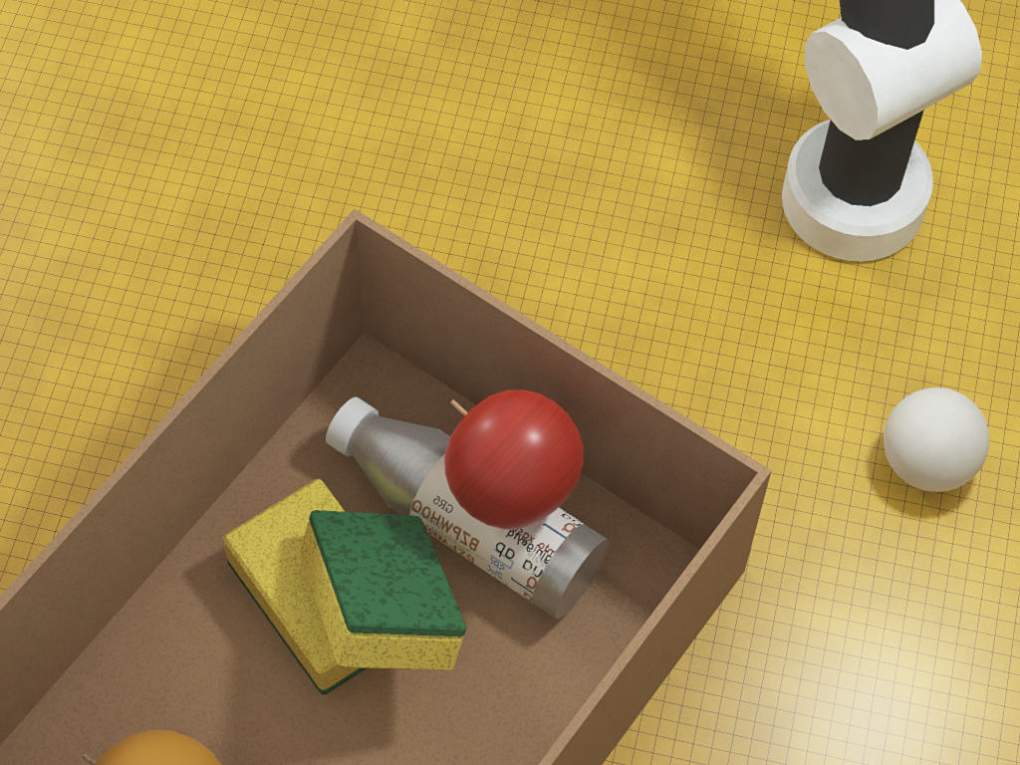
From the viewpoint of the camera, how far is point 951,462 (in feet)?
3.96

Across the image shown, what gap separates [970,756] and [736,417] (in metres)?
0.23

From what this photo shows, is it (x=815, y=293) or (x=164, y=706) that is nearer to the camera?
(x=164, y=706)

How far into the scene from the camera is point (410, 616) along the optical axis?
3.657 ft

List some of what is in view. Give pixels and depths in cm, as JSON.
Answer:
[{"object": "sponge", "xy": [382, 591], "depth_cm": 112.6}]

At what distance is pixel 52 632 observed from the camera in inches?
44.91

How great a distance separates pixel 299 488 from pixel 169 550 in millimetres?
78

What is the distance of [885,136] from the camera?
4.064ft

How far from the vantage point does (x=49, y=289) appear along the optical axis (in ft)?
4.27

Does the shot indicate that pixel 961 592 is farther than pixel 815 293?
No

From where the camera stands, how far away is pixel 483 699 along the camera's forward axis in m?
1.18

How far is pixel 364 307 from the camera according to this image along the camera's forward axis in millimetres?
1262

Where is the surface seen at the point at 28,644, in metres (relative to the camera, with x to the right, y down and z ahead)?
(-0.239, 0.130, 1.124)

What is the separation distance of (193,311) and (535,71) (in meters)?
0.26

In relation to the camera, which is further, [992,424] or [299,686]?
[992,424]

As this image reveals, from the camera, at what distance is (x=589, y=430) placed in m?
1.20

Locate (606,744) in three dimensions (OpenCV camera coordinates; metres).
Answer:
(0.049, 0.183, 1.144)

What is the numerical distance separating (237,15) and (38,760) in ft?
1.61
